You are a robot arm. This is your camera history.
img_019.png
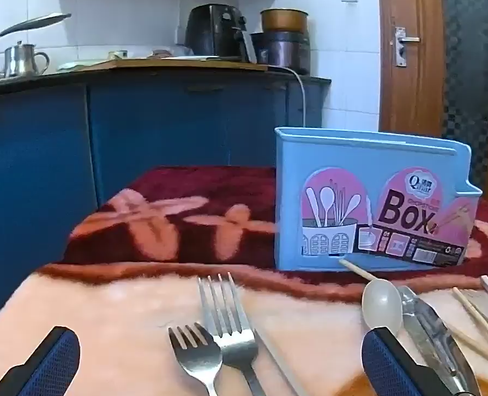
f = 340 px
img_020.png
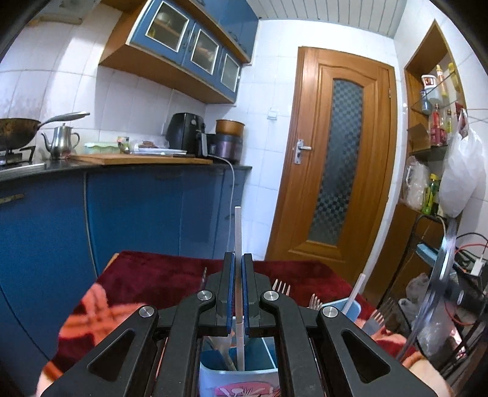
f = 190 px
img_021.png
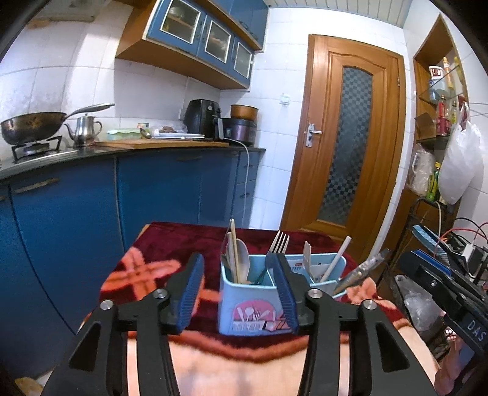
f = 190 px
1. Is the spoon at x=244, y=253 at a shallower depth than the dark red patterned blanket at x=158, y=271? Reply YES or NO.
YES
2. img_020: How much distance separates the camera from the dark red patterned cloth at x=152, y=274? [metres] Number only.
0.330
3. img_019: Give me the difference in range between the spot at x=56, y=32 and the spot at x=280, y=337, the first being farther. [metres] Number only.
0.756
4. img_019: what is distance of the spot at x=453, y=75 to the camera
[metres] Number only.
1.166
